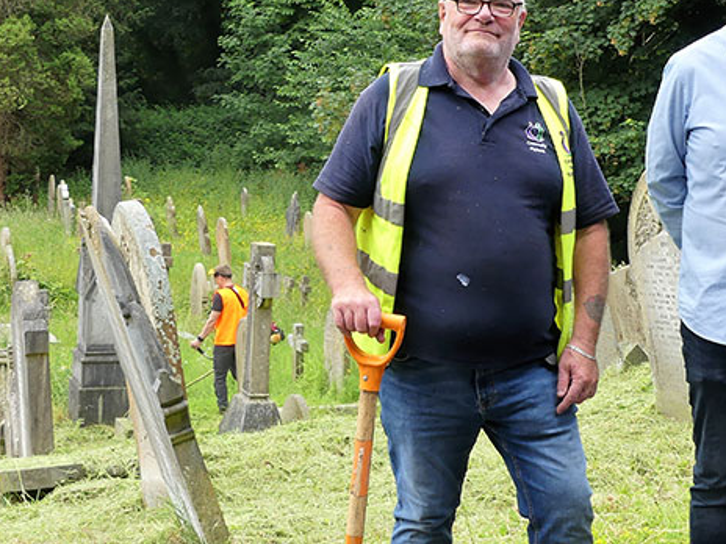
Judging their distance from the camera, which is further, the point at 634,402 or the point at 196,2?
the point at 196,2

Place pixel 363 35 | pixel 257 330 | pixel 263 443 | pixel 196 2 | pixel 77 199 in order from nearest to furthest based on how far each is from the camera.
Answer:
pixel 263 443
pixel 257 330
pixel 363 35
pixel 77 199
pixel 196 2

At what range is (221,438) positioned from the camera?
8370 millimetres

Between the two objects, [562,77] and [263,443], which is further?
[562,77]

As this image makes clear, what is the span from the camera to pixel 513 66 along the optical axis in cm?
383

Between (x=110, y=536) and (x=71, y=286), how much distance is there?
15716mm

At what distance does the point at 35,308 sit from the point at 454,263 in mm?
6474

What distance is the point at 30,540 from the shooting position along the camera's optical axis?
5.94 meters

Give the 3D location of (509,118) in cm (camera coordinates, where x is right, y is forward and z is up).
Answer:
(41, 368, 44)

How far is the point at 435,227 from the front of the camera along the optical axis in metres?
3.62

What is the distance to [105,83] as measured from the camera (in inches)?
560

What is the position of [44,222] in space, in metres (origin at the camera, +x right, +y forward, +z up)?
(-6.27, 25.61, 0.97)

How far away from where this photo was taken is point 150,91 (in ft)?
145

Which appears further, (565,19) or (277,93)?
(277,93)

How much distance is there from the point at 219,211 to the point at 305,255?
6768 millimetres

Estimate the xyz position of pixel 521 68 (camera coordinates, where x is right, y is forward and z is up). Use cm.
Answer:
(47, 387, 61)

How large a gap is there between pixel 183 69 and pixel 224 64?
237cm

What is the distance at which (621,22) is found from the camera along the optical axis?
1902 centimetres

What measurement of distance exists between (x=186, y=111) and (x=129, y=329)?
35.2 meters

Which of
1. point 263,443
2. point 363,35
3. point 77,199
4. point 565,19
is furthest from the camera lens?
point 77,199

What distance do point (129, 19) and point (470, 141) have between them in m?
37.9

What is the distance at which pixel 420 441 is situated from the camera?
3.67 metres

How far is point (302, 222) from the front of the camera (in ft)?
86.9
